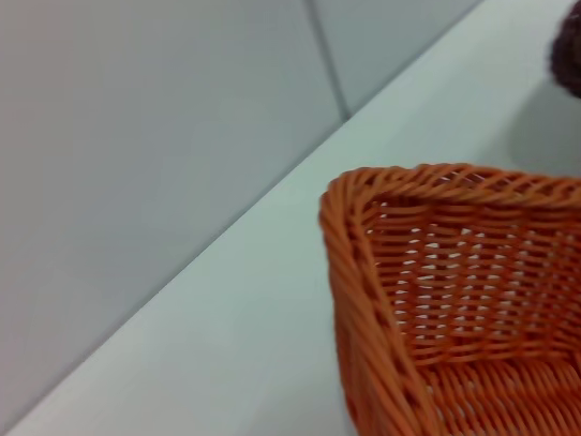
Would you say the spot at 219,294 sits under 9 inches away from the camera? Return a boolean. false
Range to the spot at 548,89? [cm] about 49.8 centimeters
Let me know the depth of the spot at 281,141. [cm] about 48.8 centimeters
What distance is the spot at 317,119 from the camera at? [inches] about 20.0 inches
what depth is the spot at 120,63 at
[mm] about 360 millimeters
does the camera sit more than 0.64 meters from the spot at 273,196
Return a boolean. false
